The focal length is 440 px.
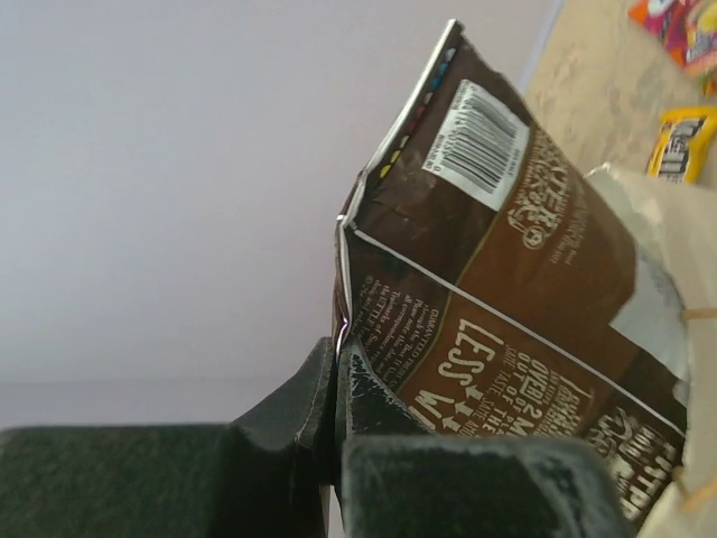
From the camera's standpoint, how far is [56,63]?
1.470 ft

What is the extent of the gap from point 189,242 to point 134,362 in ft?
0.682

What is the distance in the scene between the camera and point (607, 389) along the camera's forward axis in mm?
199

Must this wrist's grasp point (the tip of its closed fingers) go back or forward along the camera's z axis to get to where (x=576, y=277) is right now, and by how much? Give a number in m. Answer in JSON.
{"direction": "forward", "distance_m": 0.041}

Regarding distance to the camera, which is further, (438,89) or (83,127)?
(83,127)

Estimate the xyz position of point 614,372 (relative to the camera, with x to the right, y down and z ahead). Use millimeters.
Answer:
(116, 46, 201)

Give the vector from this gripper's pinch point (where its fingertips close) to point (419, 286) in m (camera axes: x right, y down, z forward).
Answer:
(0.028, -0.020, 0.010)

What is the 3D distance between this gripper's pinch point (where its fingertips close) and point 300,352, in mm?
641

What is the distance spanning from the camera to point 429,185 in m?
0.160

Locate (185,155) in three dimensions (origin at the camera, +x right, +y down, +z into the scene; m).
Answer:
(-0.224, -0.147, 0.543)

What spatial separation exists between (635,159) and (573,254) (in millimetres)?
440

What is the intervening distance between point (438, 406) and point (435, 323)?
3.1 centimetres

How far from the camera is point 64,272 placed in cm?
54.5

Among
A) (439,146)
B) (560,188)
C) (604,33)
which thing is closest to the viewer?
(439,146)

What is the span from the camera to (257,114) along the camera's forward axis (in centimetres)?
55.7

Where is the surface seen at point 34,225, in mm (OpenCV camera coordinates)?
(-388, -55, 507)

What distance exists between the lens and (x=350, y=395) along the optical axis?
9.4 centimetres

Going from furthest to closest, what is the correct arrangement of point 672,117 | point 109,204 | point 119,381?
1. point 119,381
2. point 109,204
3. point 672,117

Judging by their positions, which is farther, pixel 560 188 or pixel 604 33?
pixel 604 33

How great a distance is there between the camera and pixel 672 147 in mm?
467

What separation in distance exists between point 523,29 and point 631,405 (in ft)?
2.053

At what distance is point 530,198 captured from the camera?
18.0 cm

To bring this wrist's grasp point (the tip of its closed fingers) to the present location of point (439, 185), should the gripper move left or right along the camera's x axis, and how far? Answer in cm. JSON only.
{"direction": "right", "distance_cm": 3.6}

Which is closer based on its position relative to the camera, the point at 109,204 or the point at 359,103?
the point at 109,204

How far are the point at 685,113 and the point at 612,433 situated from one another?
1.424 feet

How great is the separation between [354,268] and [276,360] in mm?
643

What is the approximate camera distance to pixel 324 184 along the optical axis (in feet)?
2.100
